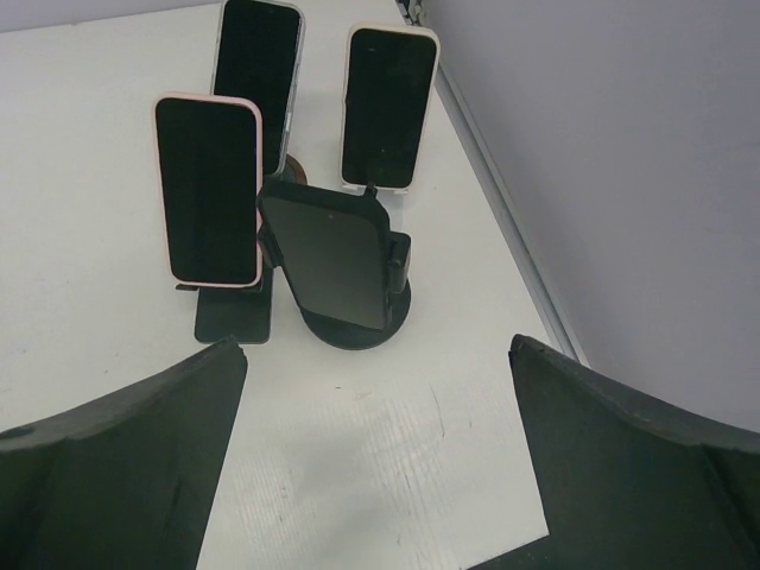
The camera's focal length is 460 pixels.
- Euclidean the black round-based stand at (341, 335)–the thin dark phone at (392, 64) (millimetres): 241
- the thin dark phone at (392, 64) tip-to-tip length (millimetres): 142
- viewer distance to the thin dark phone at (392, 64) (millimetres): 373
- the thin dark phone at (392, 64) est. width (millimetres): 69
